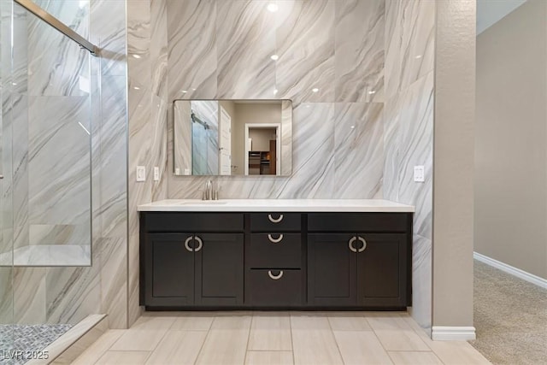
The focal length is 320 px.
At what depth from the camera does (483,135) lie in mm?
4148

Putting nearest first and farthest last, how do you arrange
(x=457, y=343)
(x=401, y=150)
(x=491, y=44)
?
(x=457, y=343) < (x=401, y=150) < (x=491, y=44)

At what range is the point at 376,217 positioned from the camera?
8.13 feet

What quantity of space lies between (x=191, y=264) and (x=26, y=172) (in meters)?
1.42

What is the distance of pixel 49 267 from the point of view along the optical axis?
7.75ft

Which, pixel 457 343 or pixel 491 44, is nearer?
pixel 457 343

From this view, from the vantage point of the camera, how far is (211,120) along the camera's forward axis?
310 cm

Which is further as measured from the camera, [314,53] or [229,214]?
[314,53]

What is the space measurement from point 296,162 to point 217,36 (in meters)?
1.46

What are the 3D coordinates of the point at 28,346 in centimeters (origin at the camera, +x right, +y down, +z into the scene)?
(-156, 105, 202)

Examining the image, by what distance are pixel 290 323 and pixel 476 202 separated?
3301 millimetres

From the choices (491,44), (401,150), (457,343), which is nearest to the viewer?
(457,343)

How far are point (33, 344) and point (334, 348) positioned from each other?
1959 mm

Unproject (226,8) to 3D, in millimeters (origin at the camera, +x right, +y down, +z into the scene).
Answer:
(-462, -1699, 3090)

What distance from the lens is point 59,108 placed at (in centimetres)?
245

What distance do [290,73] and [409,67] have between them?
3.61 ft

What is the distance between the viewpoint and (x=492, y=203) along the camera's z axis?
3.98 metres

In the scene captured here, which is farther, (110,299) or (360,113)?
(360,113)

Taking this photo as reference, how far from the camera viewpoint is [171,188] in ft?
10.3

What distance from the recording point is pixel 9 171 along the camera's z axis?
88.3 inches

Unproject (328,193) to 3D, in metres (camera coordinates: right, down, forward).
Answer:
(0.55, 0.11, 3.14)

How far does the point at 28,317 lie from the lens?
2324 millimetres

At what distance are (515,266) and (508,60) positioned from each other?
2.39 metres
